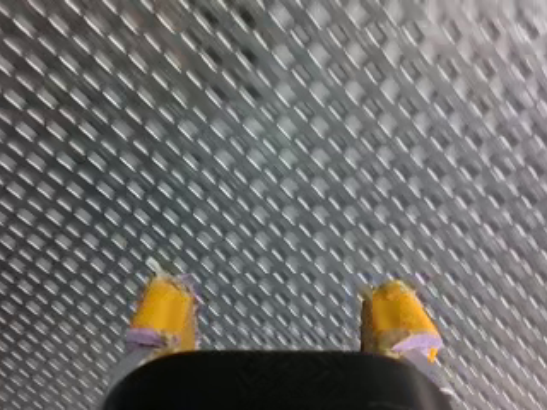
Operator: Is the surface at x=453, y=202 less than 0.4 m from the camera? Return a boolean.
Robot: true
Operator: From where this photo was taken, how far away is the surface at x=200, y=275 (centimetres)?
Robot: about 37.1 cm
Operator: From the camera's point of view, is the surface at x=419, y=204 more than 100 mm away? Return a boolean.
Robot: true
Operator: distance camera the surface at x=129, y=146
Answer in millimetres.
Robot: about 322 mm
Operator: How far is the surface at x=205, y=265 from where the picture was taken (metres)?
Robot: about 0.366 m
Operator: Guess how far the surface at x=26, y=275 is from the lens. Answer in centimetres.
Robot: about 37.9 cm
